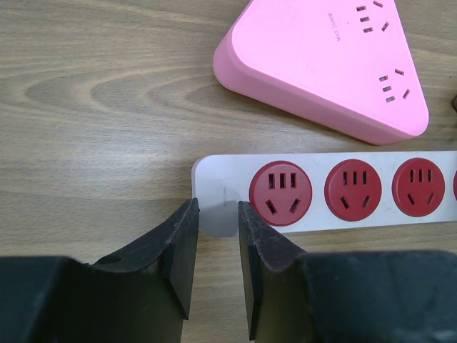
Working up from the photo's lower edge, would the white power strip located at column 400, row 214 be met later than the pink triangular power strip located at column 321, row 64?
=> no
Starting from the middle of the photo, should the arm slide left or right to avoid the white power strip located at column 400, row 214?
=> left
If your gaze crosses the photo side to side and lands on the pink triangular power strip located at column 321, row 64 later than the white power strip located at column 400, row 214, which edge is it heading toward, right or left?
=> left
